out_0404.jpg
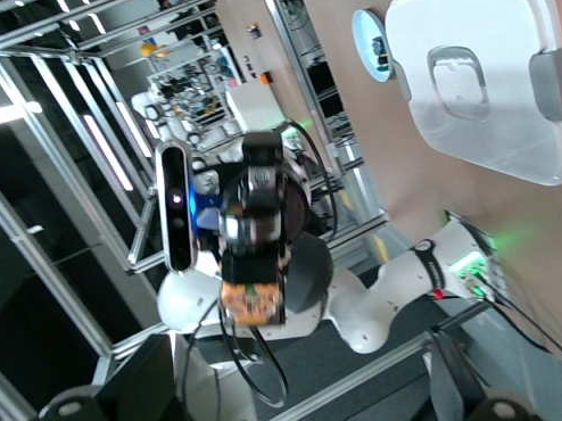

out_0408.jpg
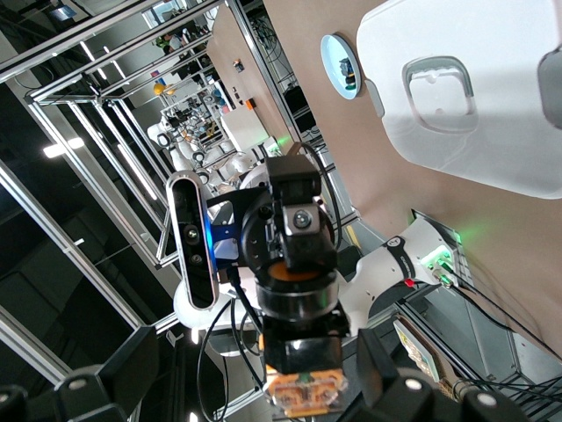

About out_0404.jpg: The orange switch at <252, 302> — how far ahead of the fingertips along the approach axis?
about 196 millimetres
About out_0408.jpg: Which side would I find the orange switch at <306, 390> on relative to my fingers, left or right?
right
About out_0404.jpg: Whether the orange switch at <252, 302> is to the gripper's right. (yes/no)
no
